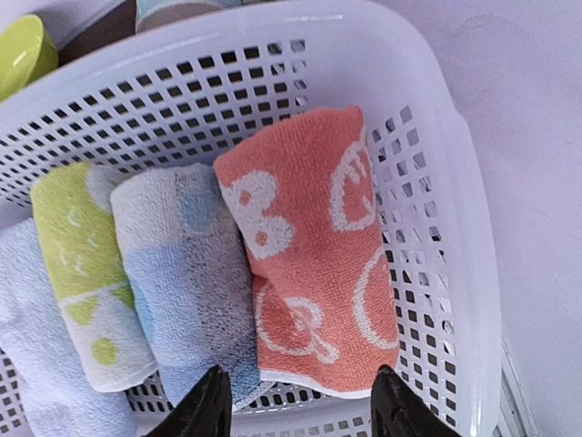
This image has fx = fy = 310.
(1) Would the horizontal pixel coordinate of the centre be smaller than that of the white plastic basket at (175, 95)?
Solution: No
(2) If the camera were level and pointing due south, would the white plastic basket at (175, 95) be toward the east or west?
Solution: East
